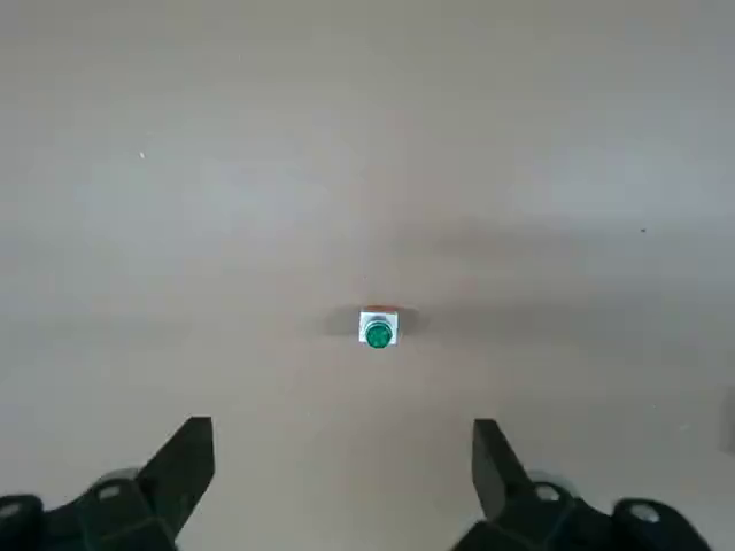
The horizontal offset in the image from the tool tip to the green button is 13 mm to the right.
